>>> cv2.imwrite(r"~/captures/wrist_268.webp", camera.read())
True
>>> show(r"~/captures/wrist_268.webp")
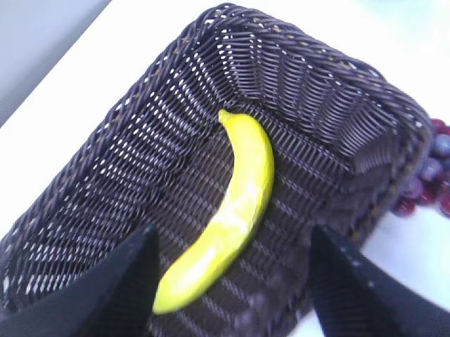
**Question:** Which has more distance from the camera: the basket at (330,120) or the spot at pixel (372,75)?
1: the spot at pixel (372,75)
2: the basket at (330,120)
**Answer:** 2: the basket at (330,120)

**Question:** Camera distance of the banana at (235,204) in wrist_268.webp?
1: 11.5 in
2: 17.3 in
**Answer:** 1: 11.5 in

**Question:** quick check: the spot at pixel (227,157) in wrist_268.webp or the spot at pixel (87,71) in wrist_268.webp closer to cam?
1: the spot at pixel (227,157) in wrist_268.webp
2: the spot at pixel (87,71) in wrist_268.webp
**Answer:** 1: the spot at pixel (227,157) in wrist_268.webp

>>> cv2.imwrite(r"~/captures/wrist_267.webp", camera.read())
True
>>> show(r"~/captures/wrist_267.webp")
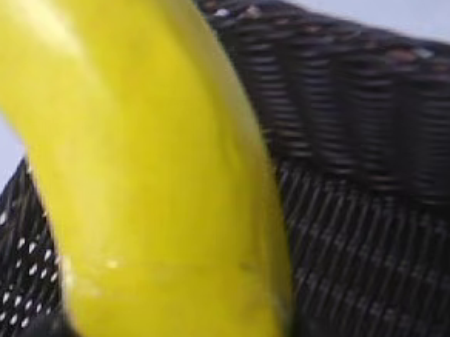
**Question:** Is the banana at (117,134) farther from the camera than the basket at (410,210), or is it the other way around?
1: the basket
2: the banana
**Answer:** 1: the basket

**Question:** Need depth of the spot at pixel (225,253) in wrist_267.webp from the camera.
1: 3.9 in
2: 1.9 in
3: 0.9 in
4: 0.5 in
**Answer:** 1: 3.9 in

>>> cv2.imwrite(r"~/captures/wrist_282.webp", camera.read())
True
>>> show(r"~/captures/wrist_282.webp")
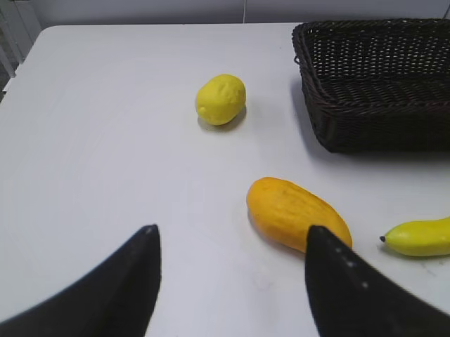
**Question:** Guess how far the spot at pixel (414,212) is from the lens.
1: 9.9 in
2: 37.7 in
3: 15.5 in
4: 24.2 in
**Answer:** 3: 15.5 in

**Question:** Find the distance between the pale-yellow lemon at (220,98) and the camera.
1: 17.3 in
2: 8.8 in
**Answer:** 1: 17.3 in

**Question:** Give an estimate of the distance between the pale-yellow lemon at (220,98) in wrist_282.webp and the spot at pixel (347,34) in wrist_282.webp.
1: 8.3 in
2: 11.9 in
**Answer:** 1: 8.3 in

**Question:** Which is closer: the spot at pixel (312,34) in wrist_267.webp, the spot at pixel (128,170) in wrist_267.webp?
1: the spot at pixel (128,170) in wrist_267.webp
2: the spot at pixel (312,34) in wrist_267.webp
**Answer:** 1: the spot at pixel (128,170) in wrist_267.webp

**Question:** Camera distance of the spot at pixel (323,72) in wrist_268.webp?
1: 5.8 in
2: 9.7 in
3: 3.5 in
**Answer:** 2: 9.7 in

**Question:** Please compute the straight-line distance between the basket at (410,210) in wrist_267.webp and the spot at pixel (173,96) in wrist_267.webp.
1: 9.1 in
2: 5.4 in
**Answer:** 1: 9.1 in

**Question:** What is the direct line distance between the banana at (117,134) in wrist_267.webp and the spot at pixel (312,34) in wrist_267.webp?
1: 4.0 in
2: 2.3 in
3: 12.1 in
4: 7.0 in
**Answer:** 4: 7.0 in

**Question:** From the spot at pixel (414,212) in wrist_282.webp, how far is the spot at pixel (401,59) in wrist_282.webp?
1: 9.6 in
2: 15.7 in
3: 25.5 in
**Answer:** 1: 9.6 in

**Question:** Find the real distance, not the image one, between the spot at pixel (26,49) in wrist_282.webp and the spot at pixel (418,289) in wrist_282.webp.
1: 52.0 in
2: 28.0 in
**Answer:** 2: 28.0 in

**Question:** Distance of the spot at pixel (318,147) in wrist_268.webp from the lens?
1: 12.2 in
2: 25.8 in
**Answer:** 1: 12.2 in

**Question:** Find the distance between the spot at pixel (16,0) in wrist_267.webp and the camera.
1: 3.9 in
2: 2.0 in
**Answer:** 1: 3.9 in

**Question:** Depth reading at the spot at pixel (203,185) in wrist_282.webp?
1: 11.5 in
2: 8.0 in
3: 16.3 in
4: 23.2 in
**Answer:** 3: 16.3 in

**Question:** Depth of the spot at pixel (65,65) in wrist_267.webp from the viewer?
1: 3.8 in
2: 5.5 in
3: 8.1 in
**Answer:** 1: 3.8 in

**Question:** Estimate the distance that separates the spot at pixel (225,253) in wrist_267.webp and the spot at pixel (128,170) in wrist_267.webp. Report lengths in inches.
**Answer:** 0.7 in

